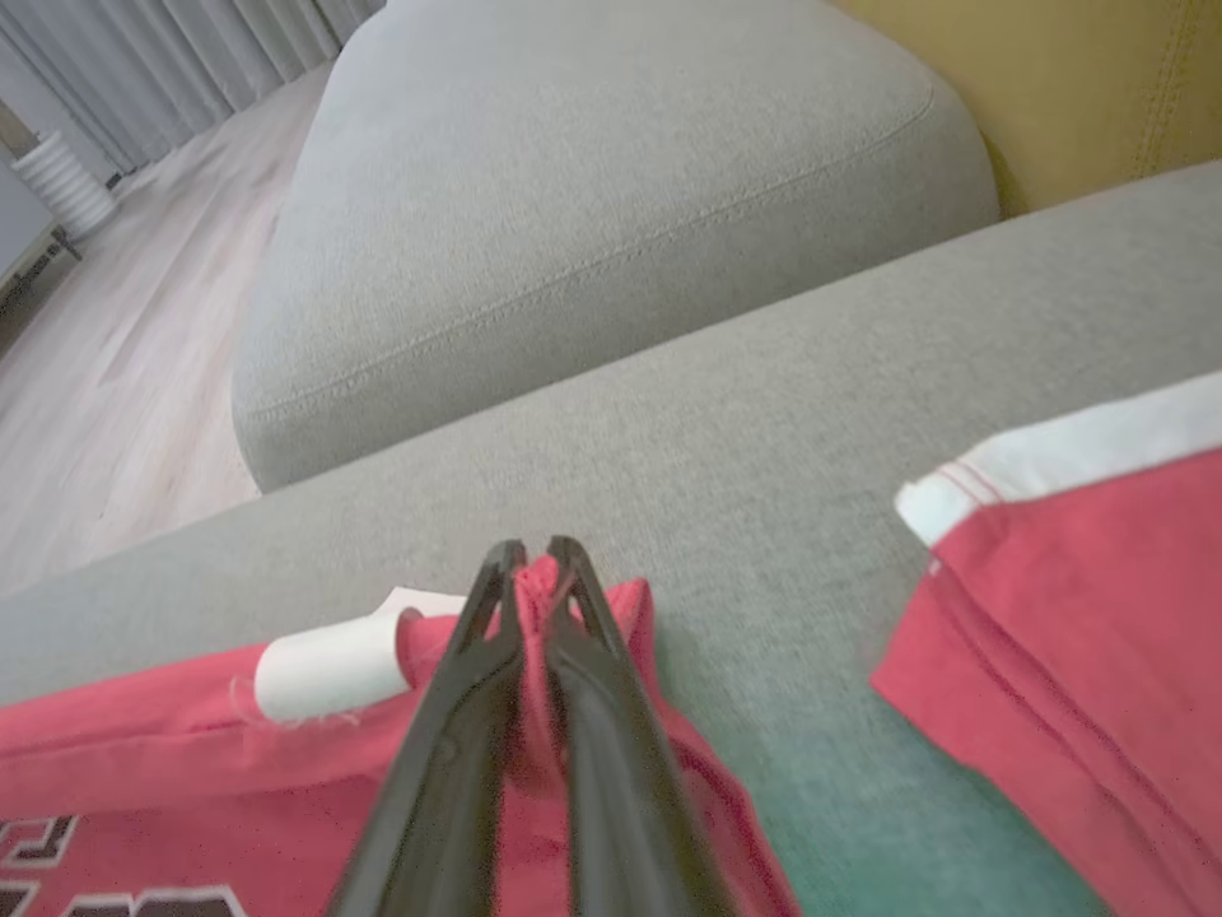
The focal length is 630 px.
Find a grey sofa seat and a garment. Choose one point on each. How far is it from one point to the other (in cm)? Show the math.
Grey sofa seat: pixel (598, 170), depth ≈ 40.6 cm
Garment: pixel (1108, 666), depth ≈ 10.1 cm
Offset across the image ≈ 25.2 cm
Depth offset = 40.6 - 10.1 = 30.5 cm
Total distance = sqrt(offset across the image^2 + depth offset^2) = sqrt(25.2^2 + 30.5^2) = 39.6 cm
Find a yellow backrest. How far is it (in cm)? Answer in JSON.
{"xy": [1119, 91], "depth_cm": 29.8}
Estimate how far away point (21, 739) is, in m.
0.14
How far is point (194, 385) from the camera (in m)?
1.32
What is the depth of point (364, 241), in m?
0.47
